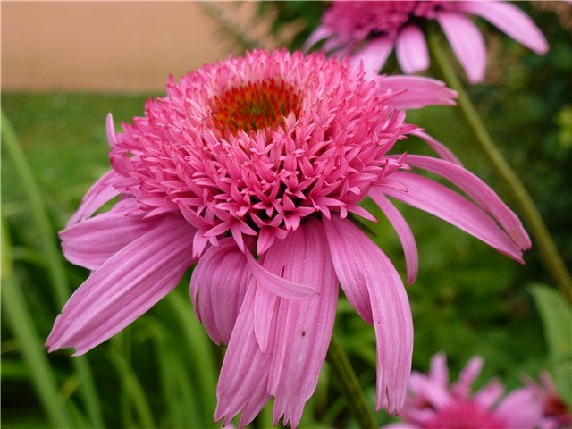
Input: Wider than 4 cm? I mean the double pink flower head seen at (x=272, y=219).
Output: yes
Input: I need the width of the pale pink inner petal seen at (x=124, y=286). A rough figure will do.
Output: Probably around 1 cm.
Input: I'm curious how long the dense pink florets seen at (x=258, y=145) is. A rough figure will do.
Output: I'd put the dense pink florets seen at (x=258, y=145) at 5 cm.
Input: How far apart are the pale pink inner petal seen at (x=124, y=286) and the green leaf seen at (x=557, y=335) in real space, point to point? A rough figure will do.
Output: approx 15 cm
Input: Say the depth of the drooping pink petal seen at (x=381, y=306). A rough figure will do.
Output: 15 cm or so.
